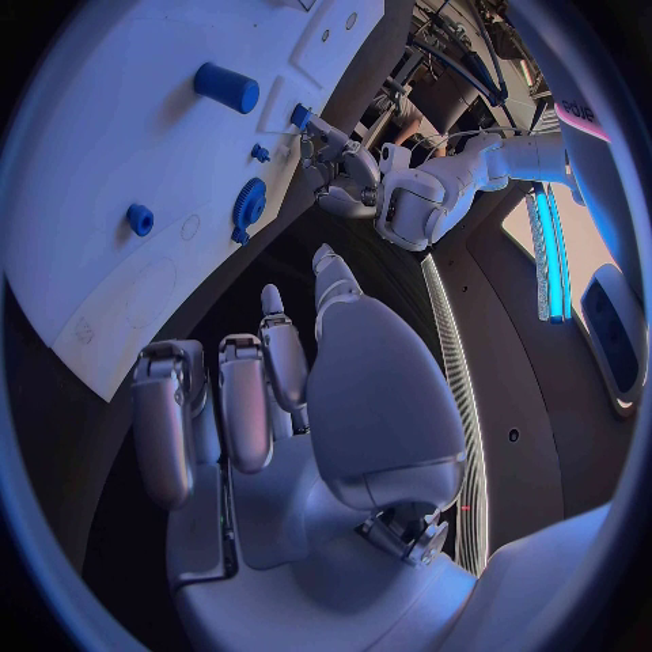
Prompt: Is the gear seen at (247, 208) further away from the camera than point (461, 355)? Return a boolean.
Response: False

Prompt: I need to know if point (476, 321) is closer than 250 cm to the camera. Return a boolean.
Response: True

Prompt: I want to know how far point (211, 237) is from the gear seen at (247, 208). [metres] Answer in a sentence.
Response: Going straight from point (211, 237) to the gear seen at (247, 208) covers 0.054 m.

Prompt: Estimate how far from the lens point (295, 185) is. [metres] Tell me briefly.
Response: The camera is separated from point (295, 185) by 0.376 m.

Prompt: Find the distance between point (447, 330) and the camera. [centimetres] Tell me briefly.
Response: From the lens, point (447, 330) is about 153.9 cm away.

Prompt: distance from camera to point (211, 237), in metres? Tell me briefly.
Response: In camera coordinates, point (211, 237) has a depth of 0.179 m.

